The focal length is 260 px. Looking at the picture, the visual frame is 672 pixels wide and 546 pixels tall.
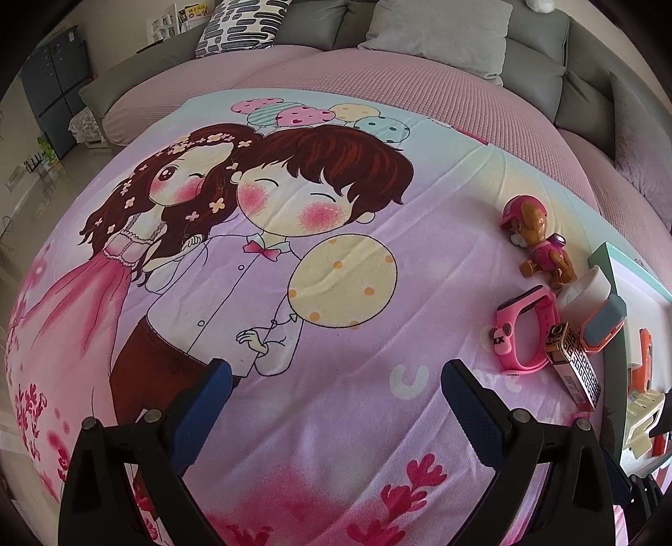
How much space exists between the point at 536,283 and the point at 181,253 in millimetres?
261

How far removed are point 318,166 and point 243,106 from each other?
0.180m

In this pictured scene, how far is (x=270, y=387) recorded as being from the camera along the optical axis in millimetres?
122

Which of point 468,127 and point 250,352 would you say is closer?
point 250,352

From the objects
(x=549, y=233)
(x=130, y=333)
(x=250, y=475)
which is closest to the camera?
(x=250, y=475)

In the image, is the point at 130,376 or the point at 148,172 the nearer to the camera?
the point at 130,376

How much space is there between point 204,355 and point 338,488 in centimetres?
9.9

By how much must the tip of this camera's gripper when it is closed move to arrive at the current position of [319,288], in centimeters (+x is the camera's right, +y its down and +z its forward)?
(-0.9, -3.5, 2.0)

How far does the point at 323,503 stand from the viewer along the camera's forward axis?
9.4 cm

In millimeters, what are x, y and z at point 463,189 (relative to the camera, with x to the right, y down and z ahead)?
(109, -84, 187)

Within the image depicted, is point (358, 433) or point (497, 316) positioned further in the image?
point (497, 316)

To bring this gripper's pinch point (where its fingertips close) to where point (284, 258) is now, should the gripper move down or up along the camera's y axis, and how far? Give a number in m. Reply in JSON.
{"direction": "up", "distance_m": 0.054}

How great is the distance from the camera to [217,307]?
14.2cm

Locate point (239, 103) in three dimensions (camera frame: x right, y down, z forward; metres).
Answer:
(-0.126, -0.245, 0.259)

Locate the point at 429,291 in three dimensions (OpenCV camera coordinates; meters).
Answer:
(0.056, 0.001, 0.148)

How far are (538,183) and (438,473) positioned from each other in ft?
0.987

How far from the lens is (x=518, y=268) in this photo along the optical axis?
15.5 cm

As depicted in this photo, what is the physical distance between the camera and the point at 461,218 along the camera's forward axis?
172 millimetres

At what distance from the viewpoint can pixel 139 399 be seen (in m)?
0.111

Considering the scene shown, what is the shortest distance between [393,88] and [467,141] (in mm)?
187

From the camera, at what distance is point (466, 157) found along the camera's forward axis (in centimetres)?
21.1

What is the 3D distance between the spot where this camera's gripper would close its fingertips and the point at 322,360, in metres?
0.007

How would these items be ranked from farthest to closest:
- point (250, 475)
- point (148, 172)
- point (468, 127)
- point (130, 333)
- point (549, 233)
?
point (468, 127)
point (148, 172)
point (549, 233)
point (130, 333)
point (250, 475)

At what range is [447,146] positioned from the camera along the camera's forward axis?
0.718 feet

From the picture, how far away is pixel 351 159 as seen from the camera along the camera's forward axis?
0.196 meters

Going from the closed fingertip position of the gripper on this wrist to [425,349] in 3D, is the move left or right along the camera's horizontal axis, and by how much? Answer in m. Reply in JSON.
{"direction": "right", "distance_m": 0.050}

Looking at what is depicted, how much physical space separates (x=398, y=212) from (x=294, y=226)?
0.073 meters
